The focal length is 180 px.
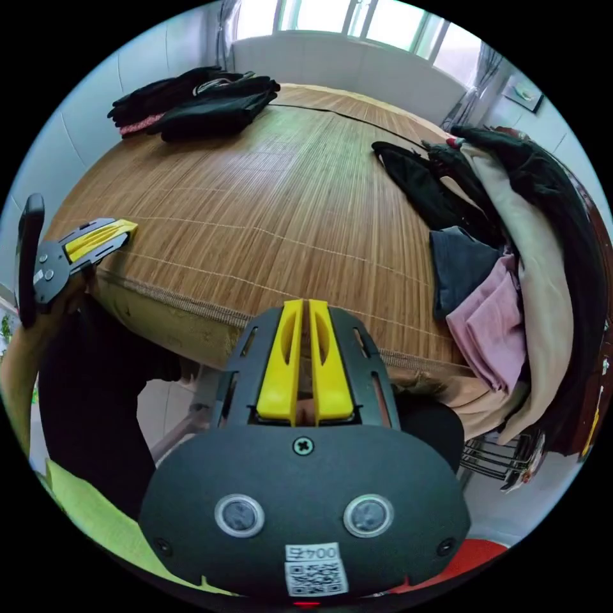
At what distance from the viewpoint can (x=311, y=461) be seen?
41 millimetres

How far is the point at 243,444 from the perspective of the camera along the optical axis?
0.044 m
